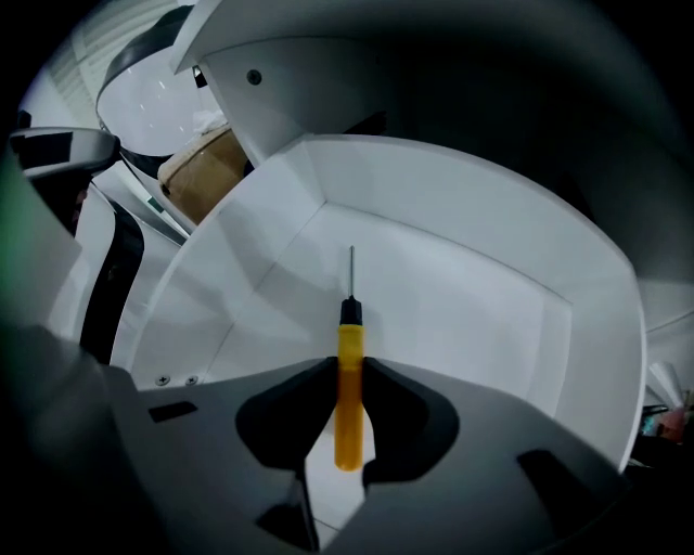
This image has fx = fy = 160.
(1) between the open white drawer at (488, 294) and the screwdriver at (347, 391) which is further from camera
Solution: open white drawer
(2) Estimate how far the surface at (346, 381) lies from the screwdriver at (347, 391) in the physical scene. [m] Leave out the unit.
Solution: 0.008
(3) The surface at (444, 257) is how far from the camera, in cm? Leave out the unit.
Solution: 14.4
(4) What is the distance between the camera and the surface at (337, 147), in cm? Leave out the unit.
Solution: 12.1
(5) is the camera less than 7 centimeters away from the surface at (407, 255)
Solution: no
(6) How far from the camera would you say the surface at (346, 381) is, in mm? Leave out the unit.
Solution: 99
